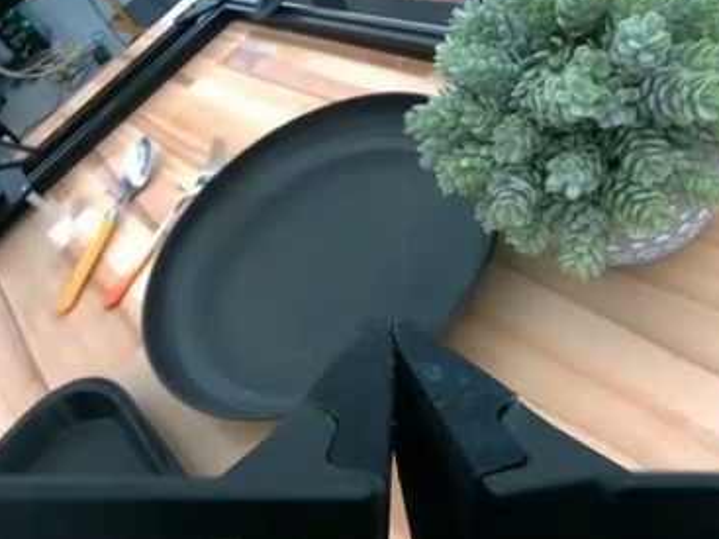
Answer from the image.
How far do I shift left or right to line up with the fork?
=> 18.7 centimetres to the left
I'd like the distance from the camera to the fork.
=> 50.8 centimetres
